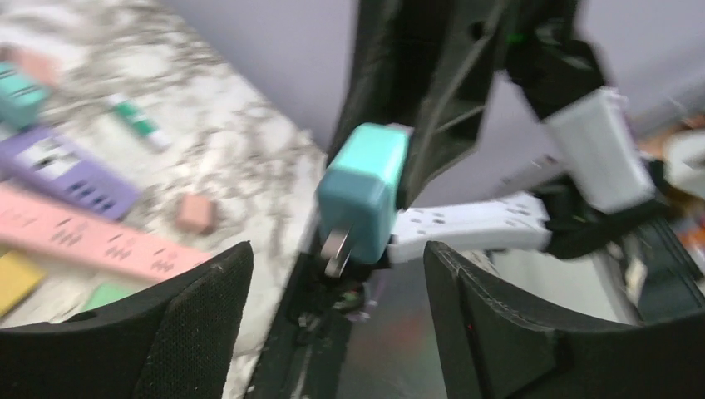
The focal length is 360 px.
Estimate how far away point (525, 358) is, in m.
0.064
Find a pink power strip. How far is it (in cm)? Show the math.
Location: (50, 229)
Edge pixels: (89, 266), (105, 220)
Size in pixels = sqrt((105 - 89)^2 + (266 - 220)^2) = 49 px
Real size: about 4.5 cm
Depth = focal length * real size / size in pixels = 360 * 4.5 / 49 = 33.1 cm
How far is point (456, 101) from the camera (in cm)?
18.3
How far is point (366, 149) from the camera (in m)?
0.146
